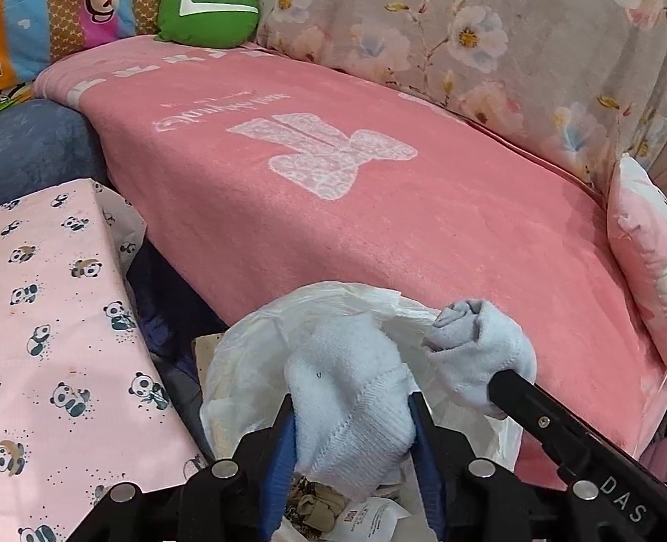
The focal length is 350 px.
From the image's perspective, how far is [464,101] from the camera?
818mm

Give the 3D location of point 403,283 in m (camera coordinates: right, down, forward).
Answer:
(0.069, 0.012, 0.345)

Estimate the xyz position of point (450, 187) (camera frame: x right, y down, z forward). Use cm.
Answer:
(17.8, -13.1, 51.2)

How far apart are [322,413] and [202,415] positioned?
14.9cm

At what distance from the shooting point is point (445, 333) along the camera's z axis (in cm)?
17.5

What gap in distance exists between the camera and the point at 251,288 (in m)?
0.452

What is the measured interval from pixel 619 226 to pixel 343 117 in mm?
515

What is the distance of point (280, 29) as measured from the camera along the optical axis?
956 millimetres

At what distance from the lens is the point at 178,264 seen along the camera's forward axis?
54.3 centimetres

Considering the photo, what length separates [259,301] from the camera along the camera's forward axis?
0.452 meters

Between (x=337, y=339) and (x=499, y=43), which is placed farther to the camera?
(x=499, y=43)

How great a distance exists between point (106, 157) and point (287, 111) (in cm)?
37.8

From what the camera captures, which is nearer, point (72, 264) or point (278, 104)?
point (72, 264)

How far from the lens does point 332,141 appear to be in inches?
20.48

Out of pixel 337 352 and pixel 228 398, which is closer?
pixel 337 352

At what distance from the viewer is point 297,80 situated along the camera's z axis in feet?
2.467

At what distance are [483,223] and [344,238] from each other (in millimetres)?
219
